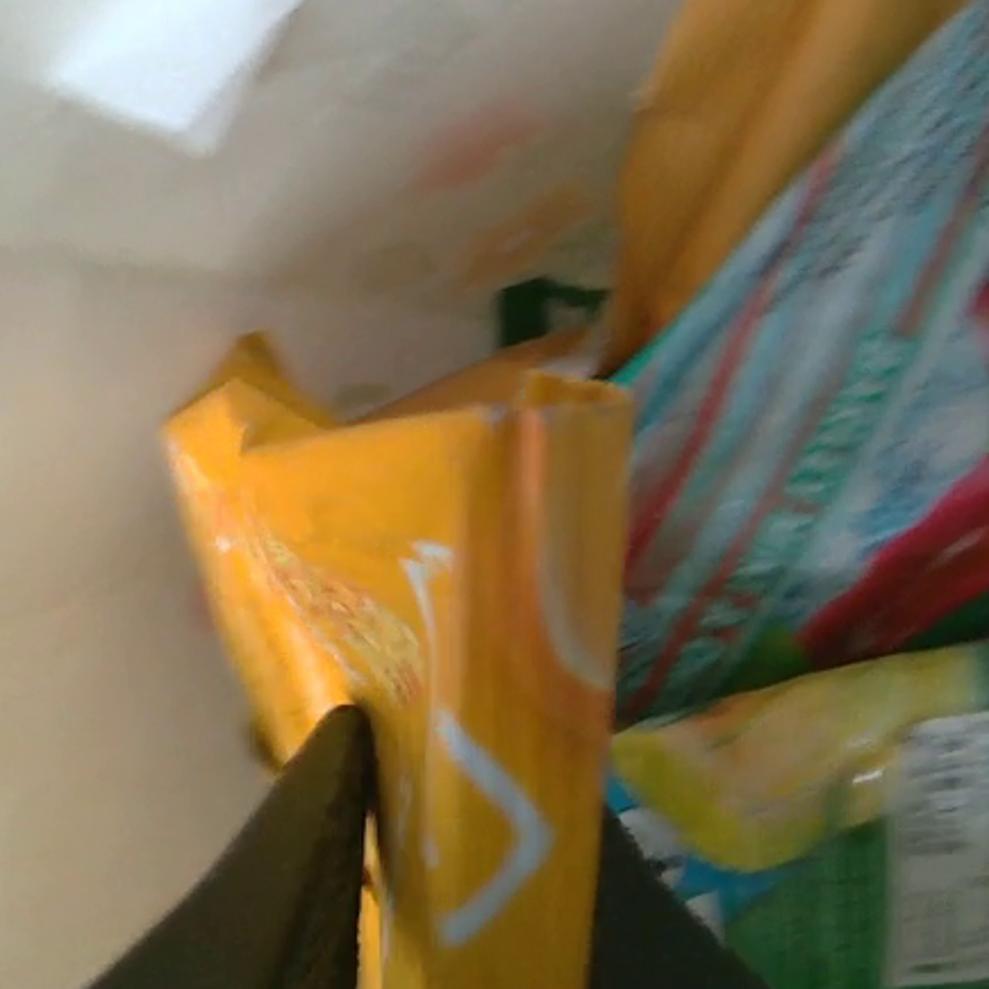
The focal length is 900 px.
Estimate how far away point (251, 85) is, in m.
0.113
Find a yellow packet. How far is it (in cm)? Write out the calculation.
Position in the image: (810, 1)
Opposite edges: (666, 44), (800, 166)
Size in pixels = √((800 − 666)² + (166 − 44)²) = 181 px
Real size ≈ 2.3 cm
Depth = focal length × real size / size in pixels = 900 × 2.3 / 181 = 11.4 cm
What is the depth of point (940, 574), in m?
0.121
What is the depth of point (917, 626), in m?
0.124
